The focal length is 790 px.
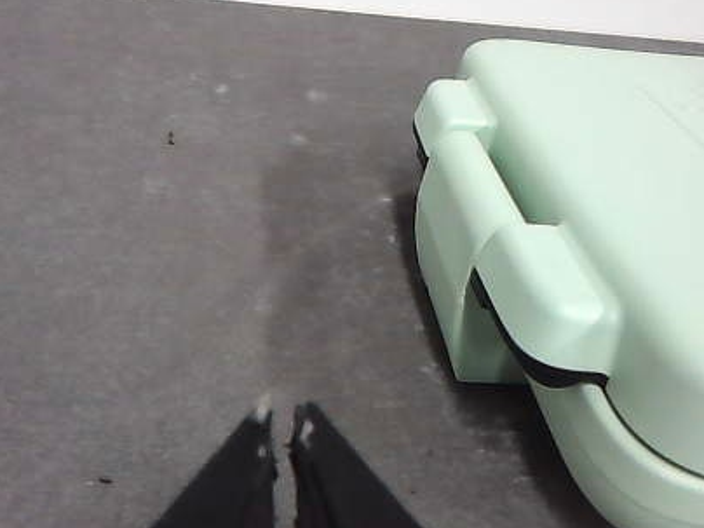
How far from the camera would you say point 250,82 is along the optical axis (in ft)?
1.741

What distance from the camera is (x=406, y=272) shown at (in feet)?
1.216

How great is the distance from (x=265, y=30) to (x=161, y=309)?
36.7cm

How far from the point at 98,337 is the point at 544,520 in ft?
0.566

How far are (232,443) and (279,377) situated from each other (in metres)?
0.195

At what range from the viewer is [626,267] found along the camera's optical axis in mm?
241

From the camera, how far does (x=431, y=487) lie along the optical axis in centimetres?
27.0

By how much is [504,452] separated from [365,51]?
15.74 inches

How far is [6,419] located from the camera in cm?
26.1

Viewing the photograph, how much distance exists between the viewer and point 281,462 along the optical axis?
10.57 inches

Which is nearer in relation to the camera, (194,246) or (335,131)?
(194,246)

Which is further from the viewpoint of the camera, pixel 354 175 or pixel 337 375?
pixel 354 175

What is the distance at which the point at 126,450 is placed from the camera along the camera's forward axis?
25.9 centimetres

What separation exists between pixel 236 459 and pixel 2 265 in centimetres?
26.3

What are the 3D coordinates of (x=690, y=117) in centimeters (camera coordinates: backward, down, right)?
(-33.9, -6.1, 13.9)

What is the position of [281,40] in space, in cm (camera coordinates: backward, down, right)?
(-60.6, -17.3, -5.4)

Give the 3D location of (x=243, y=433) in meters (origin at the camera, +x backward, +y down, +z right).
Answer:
(-0.106, 0.023, -0.015)

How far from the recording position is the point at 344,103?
20.55 inches

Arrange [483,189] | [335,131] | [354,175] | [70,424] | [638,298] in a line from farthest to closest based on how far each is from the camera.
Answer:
1. [335,131]
2. [354,175]
3. [483,189]
4. [70,424]
5. [638,298]

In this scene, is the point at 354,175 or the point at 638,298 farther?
the point at 354,175

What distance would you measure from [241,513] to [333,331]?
0.789 ft

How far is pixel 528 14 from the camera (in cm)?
72.7

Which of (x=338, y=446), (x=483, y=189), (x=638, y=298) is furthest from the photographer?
(x=483, y=189)
